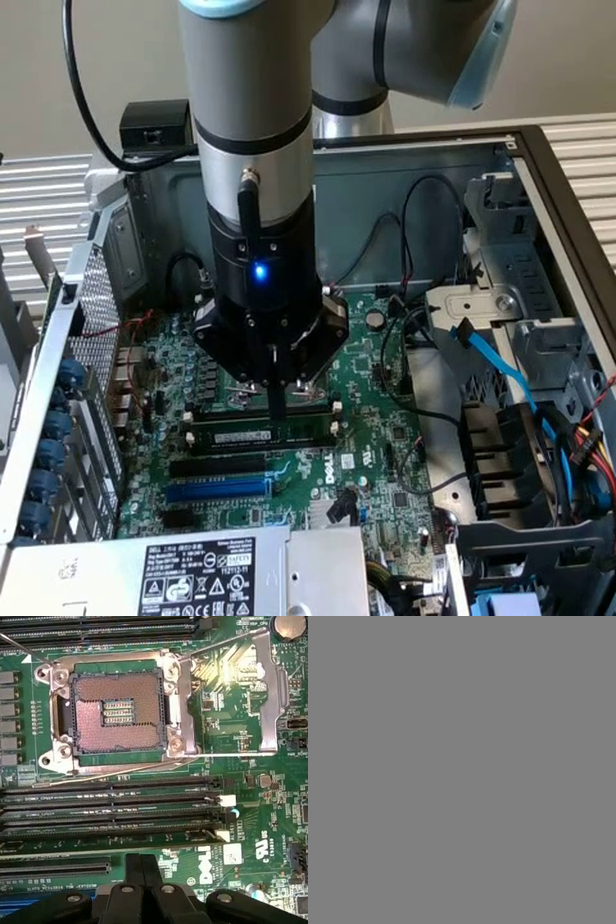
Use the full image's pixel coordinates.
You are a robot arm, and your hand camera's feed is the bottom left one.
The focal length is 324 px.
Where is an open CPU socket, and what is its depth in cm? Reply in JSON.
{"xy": [117, 712], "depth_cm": 20.8}
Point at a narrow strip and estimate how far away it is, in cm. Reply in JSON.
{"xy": [101, 840], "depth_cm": 19.4}
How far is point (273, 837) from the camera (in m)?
0.209
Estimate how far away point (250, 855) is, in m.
0.208
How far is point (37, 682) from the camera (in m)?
0.210
